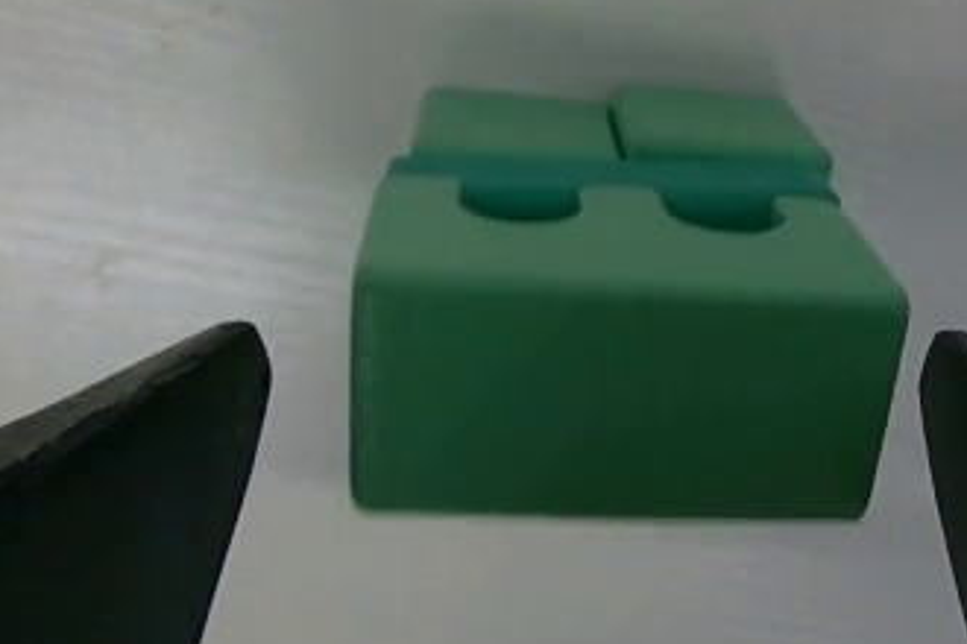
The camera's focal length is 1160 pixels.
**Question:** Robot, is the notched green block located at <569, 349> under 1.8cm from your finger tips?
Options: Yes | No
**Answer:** No

